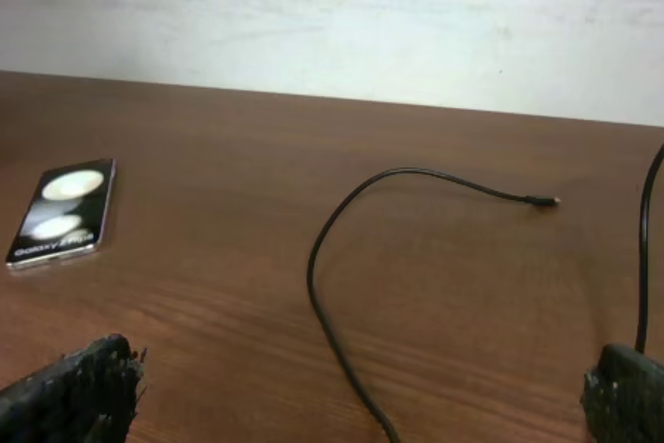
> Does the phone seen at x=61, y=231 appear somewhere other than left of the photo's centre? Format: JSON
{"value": "no"}
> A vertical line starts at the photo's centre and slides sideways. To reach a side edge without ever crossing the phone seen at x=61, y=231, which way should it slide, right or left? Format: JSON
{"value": "right"}
